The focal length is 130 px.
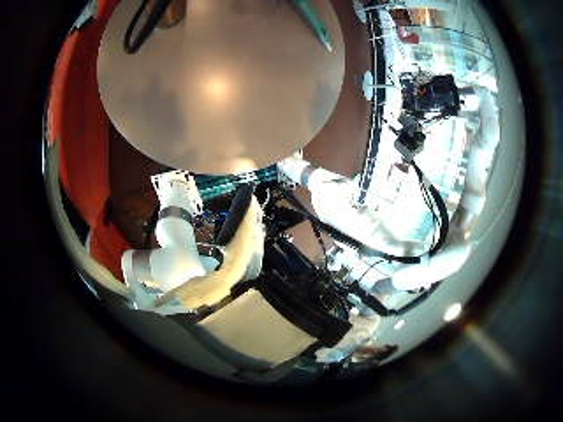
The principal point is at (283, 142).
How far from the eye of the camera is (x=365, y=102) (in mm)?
2310

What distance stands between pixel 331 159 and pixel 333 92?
162.7 centimetres

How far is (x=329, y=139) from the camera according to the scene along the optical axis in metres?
1.858

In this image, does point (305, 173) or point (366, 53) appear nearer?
point (305, 173)

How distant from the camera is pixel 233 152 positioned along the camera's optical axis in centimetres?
35.8

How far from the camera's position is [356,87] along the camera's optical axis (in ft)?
6.575

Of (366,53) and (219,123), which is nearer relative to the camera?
(219,123)

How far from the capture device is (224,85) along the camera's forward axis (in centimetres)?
30.2

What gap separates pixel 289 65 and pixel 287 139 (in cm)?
24.6

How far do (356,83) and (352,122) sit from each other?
67.9 centimetres

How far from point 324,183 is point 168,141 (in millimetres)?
429

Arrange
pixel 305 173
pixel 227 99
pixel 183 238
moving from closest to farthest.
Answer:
pixel 183 238 < pixel 227 99 < pixel 305 173

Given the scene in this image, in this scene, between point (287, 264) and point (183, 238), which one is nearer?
point (183, 238)

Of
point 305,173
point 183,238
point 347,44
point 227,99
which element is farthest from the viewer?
point 347,44

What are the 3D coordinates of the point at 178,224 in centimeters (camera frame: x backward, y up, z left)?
(-20.4, -17.3, 22.3)

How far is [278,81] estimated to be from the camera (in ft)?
1.260

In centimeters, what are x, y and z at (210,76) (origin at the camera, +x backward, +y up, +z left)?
(-27.6, 16.2, 17.9)

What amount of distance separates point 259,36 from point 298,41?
14.5cm

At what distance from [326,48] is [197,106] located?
51.6 centimetres

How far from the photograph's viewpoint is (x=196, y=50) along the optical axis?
23.7 centimetres

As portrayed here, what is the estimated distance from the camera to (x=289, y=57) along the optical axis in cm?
38.2

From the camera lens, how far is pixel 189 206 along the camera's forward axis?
0.294m

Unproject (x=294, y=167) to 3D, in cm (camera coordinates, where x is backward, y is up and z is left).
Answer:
(-50.3, -9.5, -4.2)
